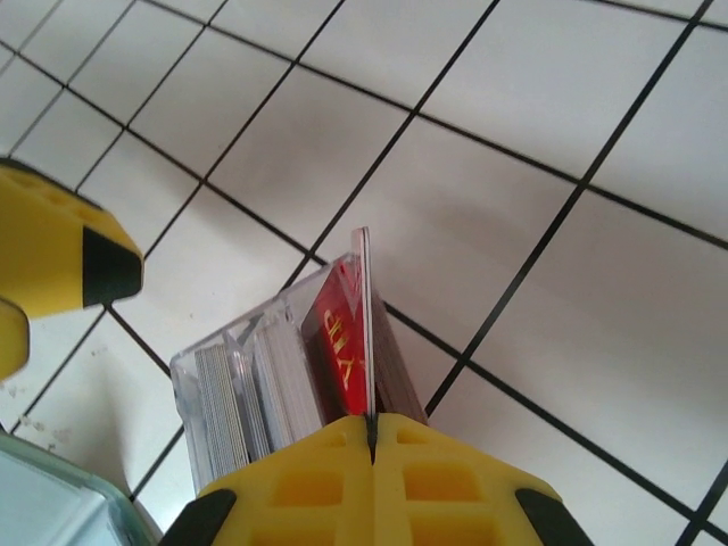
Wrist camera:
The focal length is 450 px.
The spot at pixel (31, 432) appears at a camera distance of 27.1 centimetres.
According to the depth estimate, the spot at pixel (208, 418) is 17.3 centimetres from the camera.
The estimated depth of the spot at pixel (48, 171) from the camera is 34.8 centimetres.
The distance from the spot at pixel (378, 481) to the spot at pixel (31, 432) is 29.8 centimetres.
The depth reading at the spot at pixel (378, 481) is 6.5 centimetres.
